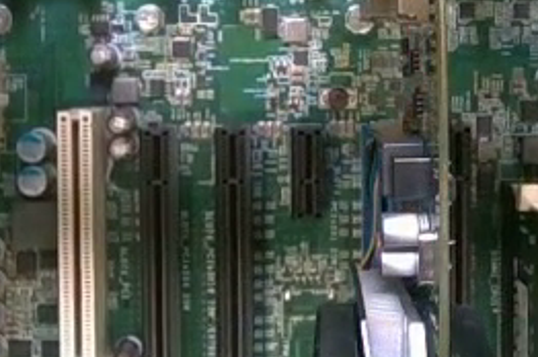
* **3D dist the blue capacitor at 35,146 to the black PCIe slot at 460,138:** 11.6 centimeters
